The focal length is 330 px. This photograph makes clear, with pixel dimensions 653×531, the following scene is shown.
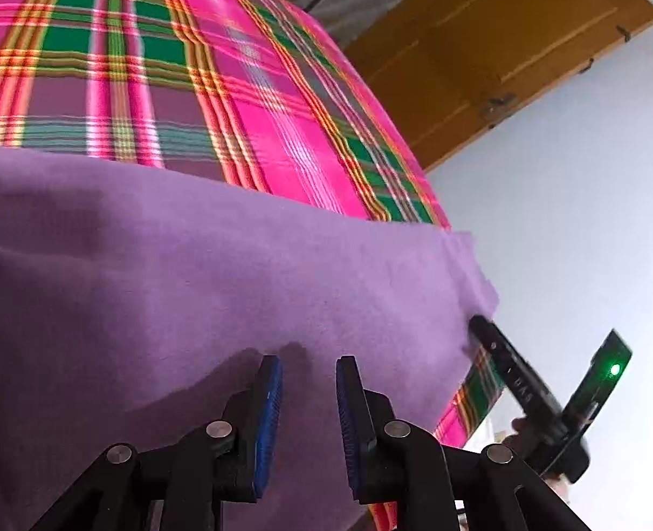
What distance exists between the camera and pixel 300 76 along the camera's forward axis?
1.072 feet

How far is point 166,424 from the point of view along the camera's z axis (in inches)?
3.55

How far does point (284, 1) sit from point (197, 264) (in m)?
0.650

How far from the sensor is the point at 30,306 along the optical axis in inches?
2.69

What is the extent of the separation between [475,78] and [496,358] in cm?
136.2

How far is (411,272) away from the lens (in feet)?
0.808

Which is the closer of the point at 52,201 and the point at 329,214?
the point at 52,201

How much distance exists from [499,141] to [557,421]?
1.433 meters

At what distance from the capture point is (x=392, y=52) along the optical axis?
1.493 metres

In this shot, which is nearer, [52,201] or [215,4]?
[52,201]

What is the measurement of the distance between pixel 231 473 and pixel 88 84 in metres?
0.200

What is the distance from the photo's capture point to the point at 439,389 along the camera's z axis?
0.667 ft

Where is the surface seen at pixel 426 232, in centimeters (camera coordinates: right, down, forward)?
(9.4, -3.1, 30.2)

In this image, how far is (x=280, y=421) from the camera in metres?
0.120

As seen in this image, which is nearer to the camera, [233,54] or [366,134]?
[233,54]

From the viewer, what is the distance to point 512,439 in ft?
0.778

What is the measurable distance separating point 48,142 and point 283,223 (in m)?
0.128

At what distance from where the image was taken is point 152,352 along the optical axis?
9.6cm

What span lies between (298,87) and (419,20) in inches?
64.76

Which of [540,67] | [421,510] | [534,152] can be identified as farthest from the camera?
[534,152]

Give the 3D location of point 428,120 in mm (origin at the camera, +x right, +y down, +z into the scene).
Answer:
(456, -647, 1332)

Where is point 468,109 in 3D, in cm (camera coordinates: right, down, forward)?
(59.6, -65.3, 119.5)

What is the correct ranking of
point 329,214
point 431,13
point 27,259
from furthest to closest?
point 431,13, point 329,214, point 27,259
